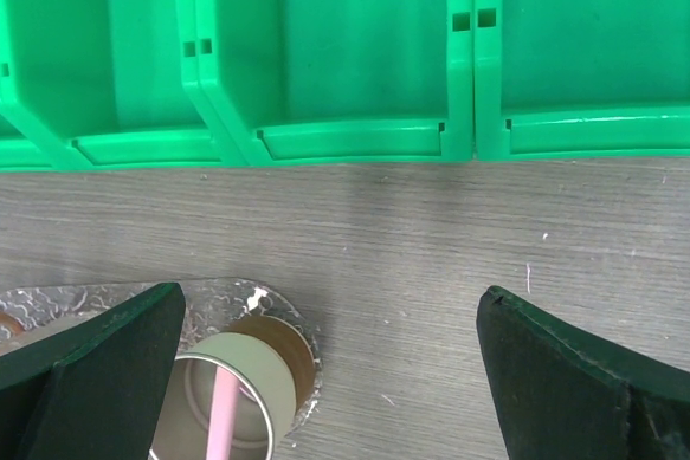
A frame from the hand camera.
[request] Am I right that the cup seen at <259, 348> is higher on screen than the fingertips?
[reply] No.
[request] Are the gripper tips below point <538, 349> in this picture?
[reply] No.
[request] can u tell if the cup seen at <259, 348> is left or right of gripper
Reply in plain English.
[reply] In the photo, the cup seen at <259, 348> is found to the left of the gripper.
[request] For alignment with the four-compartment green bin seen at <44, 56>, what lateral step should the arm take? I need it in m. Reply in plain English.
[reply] To line the gripper up with the four-compartment green bin seen at <44, 56>, it needs to move 0.158m to the left.
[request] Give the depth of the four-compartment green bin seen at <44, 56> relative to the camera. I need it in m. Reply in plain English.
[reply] The distance from the camera to the four-compartment green bin seen at <44, 56> comes out to 0.281m.
